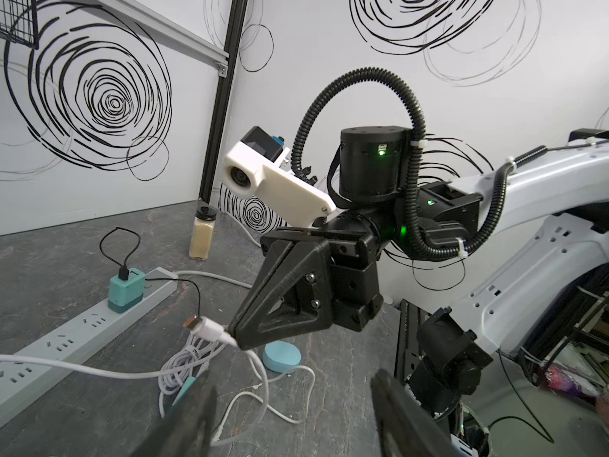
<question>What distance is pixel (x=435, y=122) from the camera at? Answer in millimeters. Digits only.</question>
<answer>610</answer>
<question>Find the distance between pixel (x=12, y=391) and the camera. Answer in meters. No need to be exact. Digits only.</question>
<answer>0.23</answer>
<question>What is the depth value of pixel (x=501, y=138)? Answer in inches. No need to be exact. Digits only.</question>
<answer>22</answer>
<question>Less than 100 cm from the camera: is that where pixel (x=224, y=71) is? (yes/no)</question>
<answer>Yes</answer>
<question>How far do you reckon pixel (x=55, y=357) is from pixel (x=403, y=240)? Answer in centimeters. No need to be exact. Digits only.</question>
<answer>39</answer>
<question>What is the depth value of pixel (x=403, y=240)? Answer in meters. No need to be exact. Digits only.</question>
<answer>0.24</answer>
